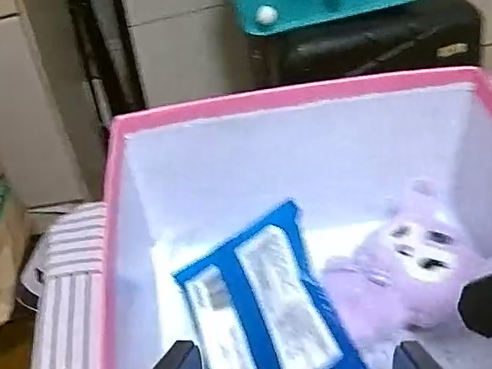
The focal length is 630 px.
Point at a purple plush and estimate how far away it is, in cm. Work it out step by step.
Pixel: (408, 271)
Edge pixels: (370, 233), (437, 325)
Size in the image = sqrt((437 - 370)^2 + (325 - 233)^2) = 114 px
Physical size: about 6.4 cm
Depth = focal length * physical size / size in the image = 630 * 6.4 / 114 = 35.4 cm
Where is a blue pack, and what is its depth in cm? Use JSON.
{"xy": [277, 348], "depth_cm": 30.8}
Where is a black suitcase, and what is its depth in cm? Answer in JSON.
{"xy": [436, 28], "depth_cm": 91.5}
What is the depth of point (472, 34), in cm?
94.5
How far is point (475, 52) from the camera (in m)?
0.97
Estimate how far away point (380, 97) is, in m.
0.34
